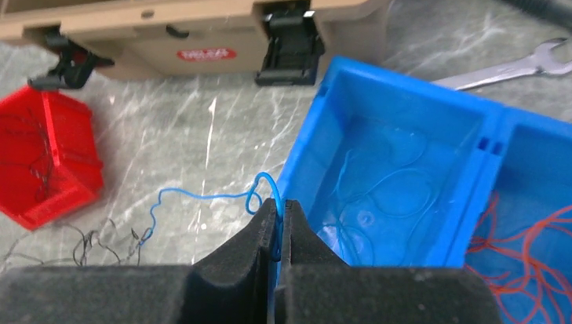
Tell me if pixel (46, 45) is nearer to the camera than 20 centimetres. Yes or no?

no

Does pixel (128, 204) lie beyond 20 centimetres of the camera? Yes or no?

yes

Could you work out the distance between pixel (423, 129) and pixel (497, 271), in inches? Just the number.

6.3

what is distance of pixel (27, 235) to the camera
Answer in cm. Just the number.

52.0

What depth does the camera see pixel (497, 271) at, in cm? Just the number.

33.3

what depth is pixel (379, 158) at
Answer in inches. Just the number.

15.4

